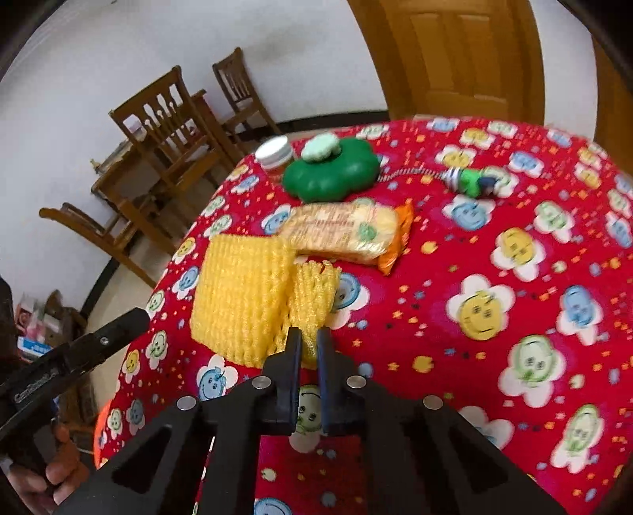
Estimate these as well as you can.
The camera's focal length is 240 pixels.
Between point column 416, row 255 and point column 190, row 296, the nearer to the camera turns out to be point column 416, row 255.
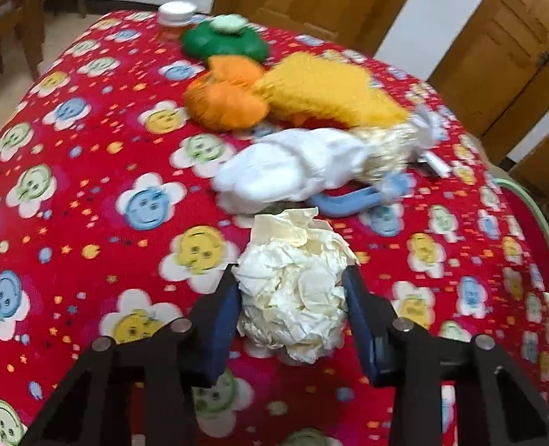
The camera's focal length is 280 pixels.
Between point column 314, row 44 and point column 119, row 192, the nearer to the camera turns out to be point column 119, row 192.
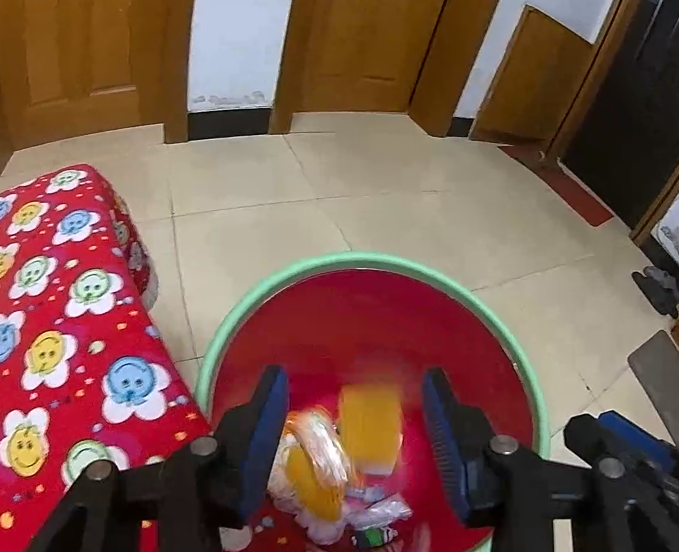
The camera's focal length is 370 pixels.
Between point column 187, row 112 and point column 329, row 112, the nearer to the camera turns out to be point column 187, row 112.
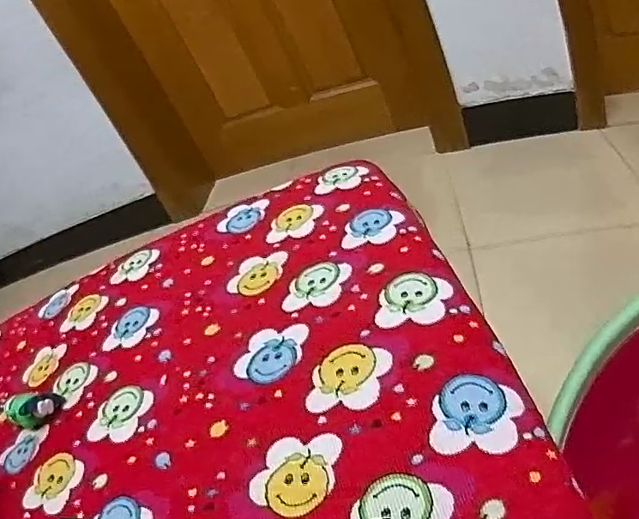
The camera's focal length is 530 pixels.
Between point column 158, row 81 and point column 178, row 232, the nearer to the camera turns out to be point column 178, row 232.
